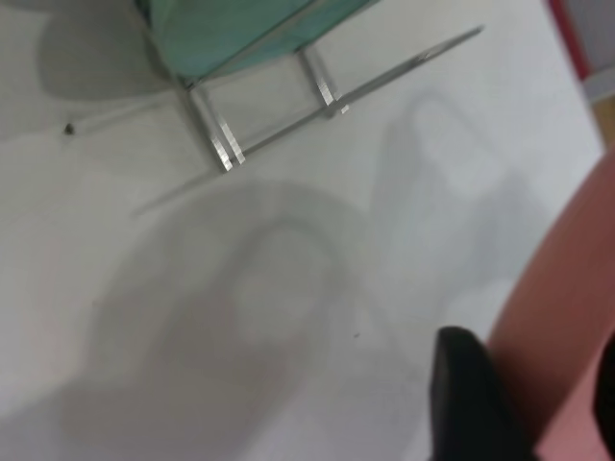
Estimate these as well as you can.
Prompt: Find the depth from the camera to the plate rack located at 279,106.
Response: 279 millimeters.

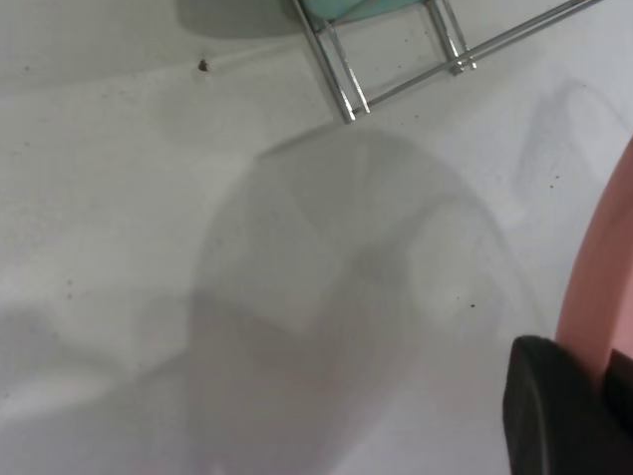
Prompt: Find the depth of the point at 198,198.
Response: 208 millimeters.

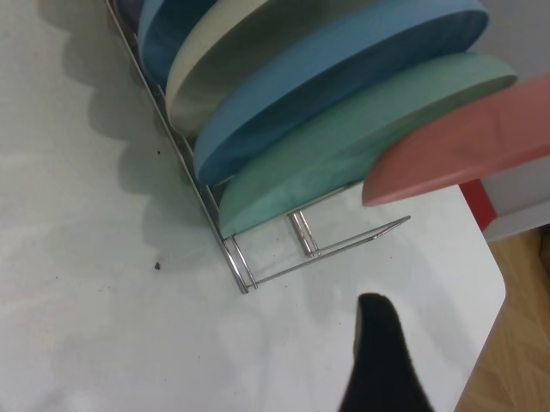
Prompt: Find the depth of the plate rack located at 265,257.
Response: 360 millimeters.

